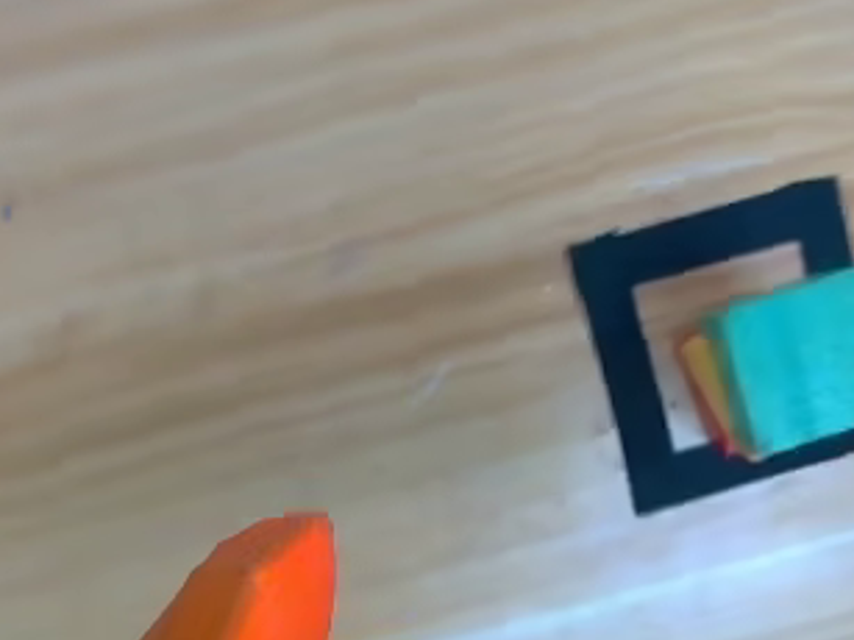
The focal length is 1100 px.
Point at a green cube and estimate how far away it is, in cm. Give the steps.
Location: (802, 349)
Opposite edges: (782, 290), (827, 436)
Size in pixels = sqrt((827 - 782)^2 + (436 - 290)^2) = 153 px
Actual size ≈ 4.3 cm
Distance = focal length * actual size / size in pixels = 1100 * 4.3 / 153 = 30.9 cm
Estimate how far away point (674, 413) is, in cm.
40.6
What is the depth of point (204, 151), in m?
0.386
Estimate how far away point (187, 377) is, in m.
0.397
